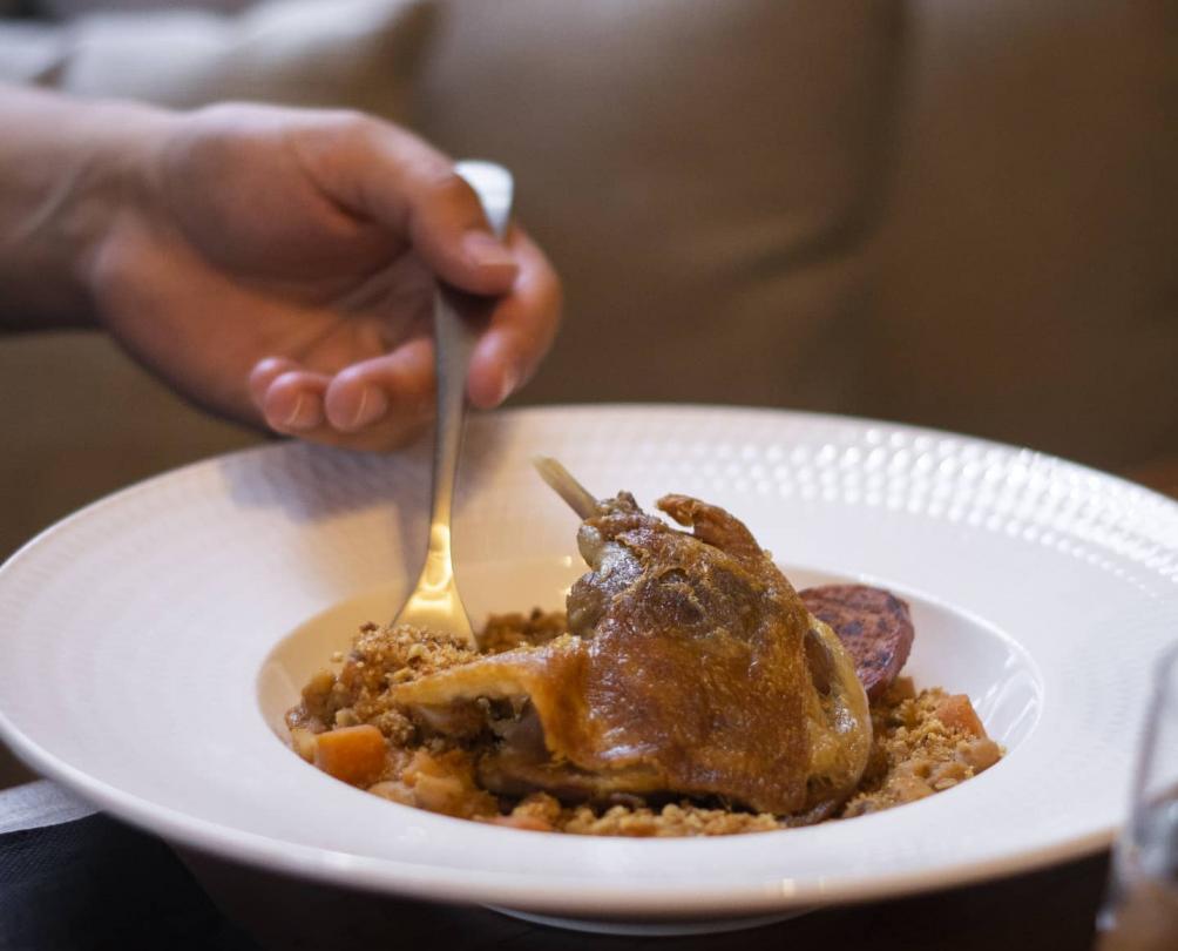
[INFO] straight-line distance the sliced sausage @ (866,629) to the silver fork @ (451,419) (cm): 13.7
[INFO] larger camera distance the silver fork or the spot at pixel (773,722): silver fork
[INFO] 3D dist the carrot piece @ (351,753) to the spot at pixel (855,486) (cm): 19.9
